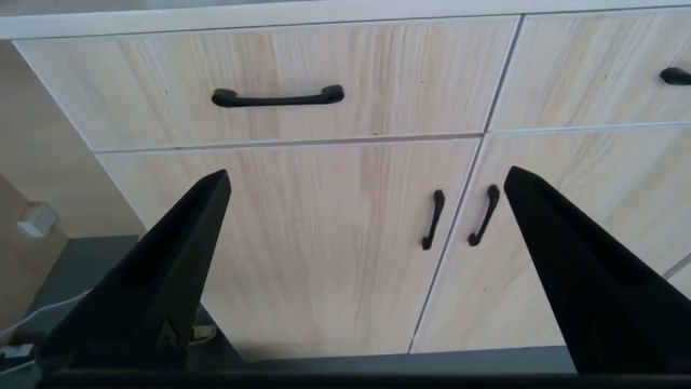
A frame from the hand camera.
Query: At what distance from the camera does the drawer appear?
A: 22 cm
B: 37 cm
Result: B
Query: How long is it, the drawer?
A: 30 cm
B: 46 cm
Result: B
